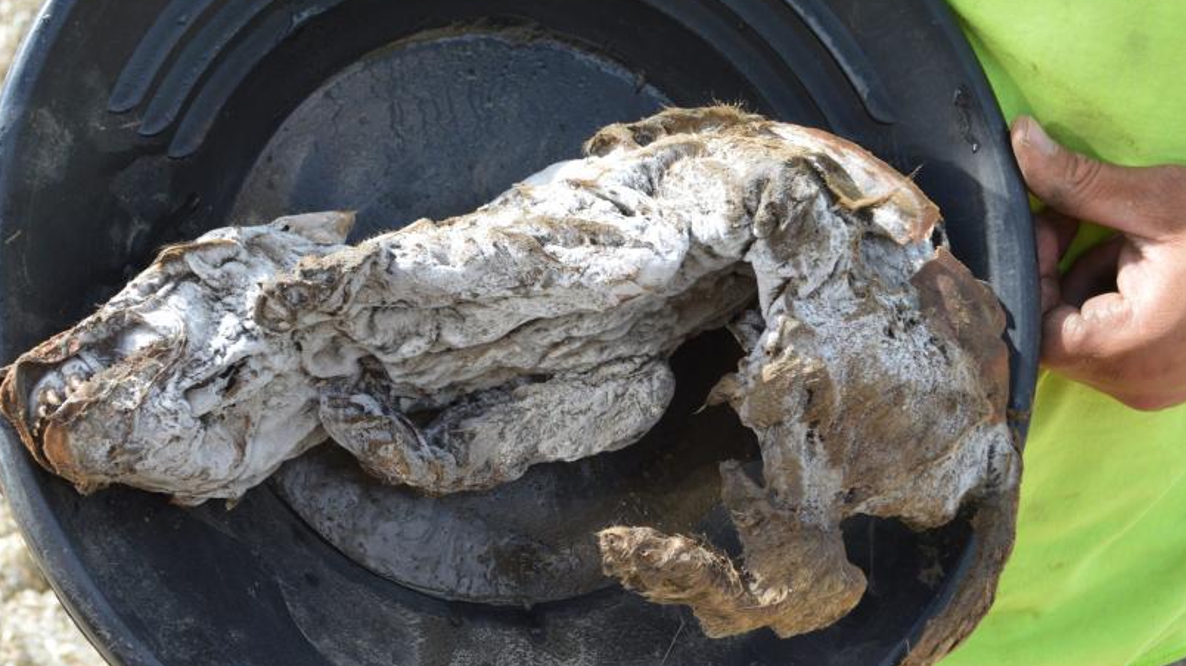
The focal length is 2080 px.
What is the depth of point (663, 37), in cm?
84.8
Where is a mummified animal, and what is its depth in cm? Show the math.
Location: (578, 358)
Endpoints: (11, 366), (1006, 358)
Size in the image = sqrt((1006 - 11)^2 + (366 - 358)^2) = 995 px
Actual size ≈ 36.0 cm
Distance = focal length * actual size / size in the image = 2080 * 36.0 / 995 = 75.3 cm
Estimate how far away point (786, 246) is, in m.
0.744
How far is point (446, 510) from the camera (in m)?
0.833
